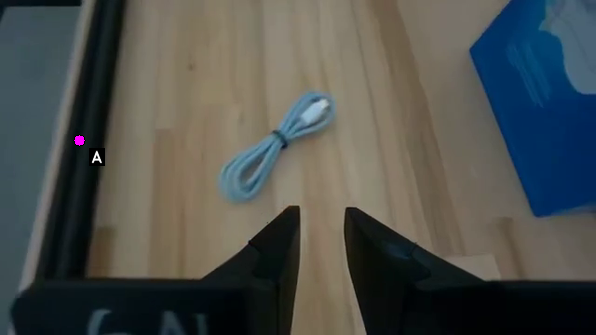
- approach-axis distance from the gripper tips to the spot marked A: 12.5 cm
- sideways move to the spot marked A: Left: 17.9 cm
